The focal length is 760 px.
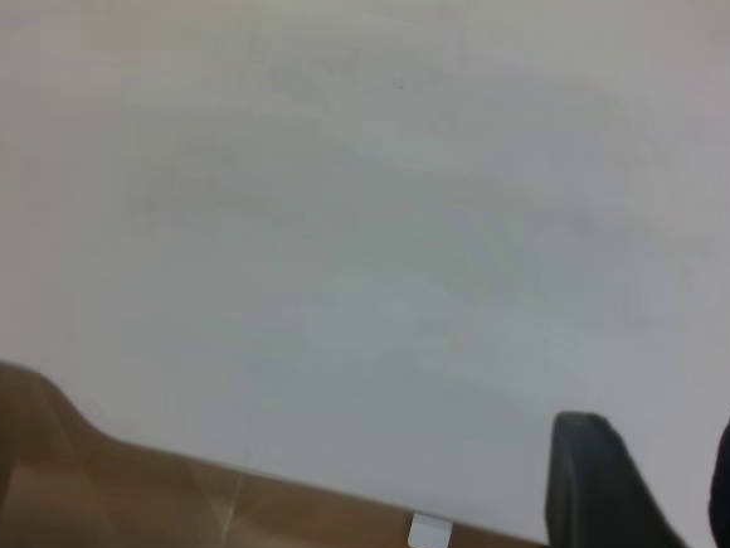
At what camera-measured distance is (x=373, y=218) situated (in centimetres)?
45.4

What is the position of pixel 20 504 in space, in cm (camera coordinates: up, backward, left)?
(-11.7, -38.9, 17.5)

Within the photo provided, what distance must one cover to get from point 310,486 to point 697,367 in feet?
0.741

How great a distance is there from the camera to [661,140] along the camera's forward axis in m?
0.483

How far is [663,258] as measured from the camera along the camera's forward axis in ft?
1.497

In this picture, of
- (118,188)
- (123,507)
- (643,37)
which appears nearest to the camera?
(123,507)

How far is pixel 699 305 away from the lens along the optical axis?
1.469 ft

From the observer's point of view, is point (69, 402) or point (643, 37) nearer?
point (69, 402)

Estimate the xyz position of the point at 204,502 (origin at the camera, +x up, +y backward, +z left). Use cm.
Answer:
(-11.8, -39.5, 8.3)

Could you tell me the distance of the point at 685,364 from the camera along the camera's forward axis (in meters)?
0.435

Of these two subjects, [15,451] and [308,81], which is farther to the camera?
[308,81]

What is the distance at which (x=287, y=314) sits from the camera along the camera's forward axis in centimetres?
43.0

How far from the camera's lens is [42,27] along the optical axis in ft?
1.587

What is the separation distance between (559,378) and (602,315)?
46mm

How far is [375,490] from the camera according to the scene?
0.401m

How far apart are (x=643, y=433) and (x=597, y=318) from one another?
0.068m

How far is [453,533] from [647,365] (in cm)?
14.4

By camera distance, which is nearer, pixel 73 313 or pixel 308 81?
pixel 73 313

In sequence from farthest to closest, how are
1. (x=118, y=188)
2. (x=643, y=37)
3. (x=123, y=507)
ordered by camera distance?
(x=643, y=37) → (x=118, y=188) → (x=123, y=507)

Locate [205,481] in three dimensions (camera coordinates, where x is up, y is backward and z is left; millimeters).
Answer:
(-108, -398, 83)

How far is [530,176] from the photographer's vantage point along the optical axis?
1.540 feet

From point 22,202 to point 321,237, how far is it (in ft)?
0.570
